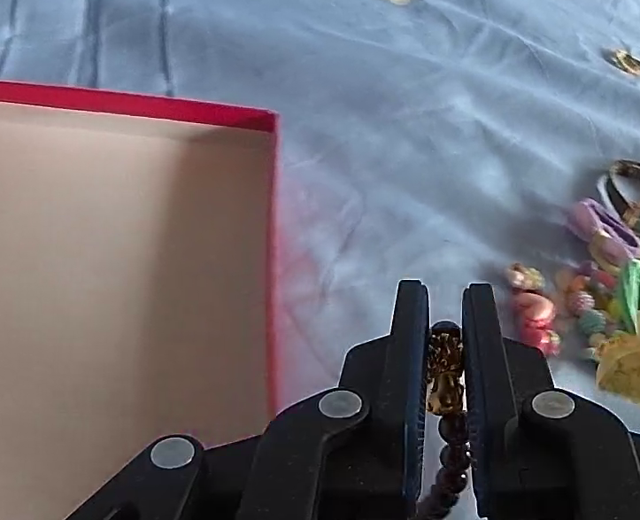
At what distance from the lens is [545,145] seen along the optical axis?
33.8 cm

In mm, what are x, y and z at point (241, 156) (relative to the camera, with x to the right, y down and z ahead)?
(-45, -57, 303)

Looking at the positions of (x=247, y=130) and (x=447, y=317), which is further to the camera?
(x=247, y=130)

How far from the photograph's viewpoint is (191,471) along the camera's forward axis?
7.5 cm

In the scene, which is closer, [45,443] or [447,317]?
[45,443]

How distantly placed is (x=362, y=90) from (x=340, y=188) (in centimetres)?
8.2

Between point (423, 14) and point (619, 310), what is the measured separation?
287mm

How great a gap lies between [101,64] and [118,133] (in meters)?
0.097

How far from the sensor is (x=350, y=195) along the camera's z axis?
305 millimetres

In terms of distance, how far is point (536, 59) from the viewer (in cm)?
38.3

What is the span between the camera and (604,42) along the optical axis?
1.420 ft

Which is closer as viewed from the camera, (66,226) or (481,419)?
(481,419)

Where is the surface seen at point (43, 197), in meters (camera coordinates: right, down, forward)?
(-0.151, -0.026, 0.269)

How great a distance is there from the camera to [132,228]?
26.9cm

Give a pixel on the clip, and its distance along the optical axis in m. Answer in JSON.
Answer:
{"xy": [632, 360], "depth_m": 0.173}

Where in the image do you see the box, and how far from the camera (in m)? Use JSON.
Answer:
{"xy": [112, 104], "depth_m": 0.287}

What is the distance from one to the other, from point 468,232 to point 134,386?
19.2cm

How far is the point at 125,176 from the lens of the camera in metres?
0.286

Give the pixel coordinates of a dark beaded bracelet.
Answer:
(448, 379)

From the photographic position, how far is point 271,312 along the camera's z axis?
0.223 metres
